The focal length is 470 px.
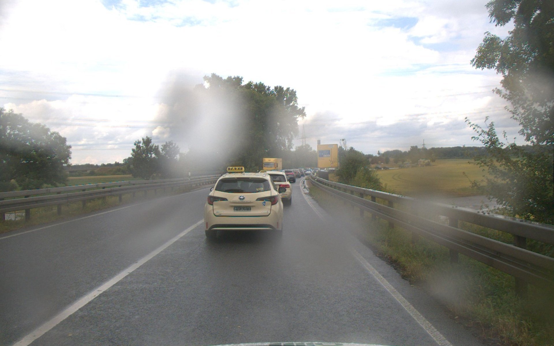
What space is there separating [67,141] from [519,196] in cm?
5180

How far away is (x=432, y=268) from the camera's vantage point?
676 centimetres

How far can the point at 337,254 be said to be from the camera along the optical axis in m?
8.49

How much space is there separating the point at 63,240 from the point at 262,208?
4.43m

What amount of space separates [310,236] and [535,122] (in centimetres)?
517

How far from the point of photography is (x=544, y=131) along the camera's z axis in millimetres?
8560

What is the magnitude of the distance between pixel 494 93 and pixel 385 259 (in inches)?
146

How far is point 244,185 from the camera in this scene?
10.5 metres

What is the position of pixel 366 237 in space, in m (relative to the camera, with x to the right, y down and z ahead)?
(1.88, 1.42, 10.35)

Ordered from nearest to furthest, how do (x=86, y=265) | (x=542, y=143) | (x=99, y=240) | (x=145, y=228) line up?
(x=86, y=265) → (x=542, y=143) → (x=99, y=240) → (x=145, y=228)

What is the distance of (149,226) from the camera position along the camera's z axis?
495 inches

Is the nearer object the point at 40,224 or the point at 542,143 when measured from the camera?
the point at 542,143

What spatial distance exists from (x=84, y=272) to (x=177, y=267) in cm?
137

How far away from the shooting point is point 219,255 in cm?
847

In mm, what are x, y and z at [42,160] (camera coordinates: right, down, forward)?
(-24414, -910, 47653)

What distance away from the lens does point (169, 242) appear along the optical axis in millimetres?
9813

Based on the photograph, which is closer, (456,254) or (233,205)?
(456,254)

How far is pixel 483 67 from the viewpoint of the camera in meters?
13.3

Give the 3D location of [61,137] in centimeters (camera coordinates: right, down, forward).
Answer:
(-2373, -332, 5013)

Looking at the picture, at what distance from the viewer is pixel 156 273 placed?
7039mm

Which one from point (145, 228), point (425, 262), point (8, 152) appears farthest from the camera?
point (8, 152)

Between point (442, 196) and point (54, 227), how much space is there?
69.7 m

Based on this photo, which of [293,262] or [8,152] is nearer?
[293,262]
